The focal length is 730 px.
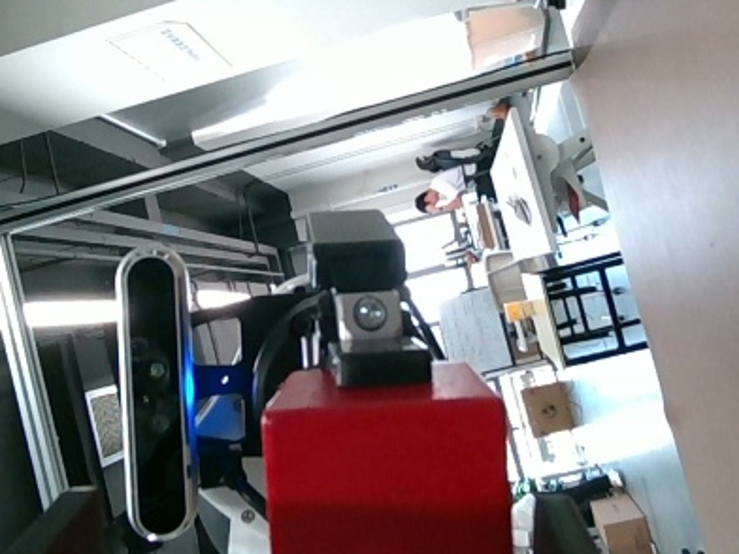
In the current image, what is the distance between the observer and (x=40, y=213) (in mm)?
1400

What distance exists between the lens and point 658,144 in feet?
3.082

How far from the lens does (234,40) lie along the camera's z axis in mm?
3052

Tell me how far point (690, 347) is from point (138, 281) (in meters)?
0.931

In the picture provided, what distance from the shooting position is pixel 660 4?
0.803 metres

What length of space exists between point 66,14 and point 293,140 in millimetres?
1866

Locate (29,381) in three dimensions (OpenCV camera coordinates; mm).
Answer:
(-673, 207, 1450)

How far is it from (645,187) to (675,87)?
249 mm

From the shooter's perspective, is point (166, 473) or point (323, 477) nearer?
point (323, 477)

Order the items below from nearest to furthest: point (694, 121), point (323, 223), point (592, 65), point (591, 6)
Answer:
point (323, 223), point (694, 121), point (591, 6), point (592, 65)

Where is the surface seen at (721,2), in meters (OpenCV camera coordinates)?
(0.322, -0.251, 0.651)

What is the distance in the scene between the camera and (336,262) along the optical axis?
16.5 centimetres

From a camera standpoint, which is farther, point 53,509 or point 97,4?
point 97,4

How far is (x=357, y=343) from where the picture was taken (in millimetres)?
146

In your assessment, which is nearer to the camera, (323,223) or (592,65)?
(323,223)

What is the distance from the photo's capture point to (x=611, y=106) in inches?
44.38

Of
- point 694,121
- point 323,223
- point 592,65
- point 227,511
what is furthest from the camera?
point 592,65

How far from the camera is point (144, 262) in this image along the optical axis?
28.1cm

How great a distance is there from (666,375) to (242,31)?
2.359 m

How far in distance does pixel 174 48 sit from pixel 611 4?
2.412 meters

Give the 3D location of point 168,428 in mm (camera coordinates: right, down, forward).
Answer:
(-76, 58, 280)

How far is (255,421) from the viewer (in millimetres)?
294

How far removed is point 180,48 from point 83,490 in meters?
3.144
